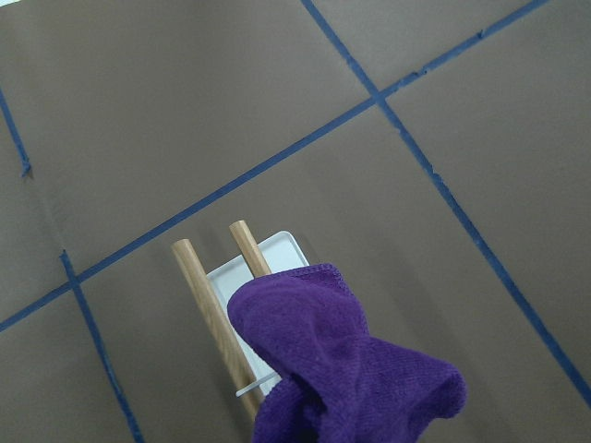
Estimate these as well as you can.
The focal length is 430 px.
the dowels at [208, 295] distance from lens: 32.1 cm.
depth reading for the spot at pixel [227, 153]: 48.9 cm.
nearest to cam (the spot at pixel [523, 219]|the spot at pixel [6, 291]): The spot at pixel [523, 219].
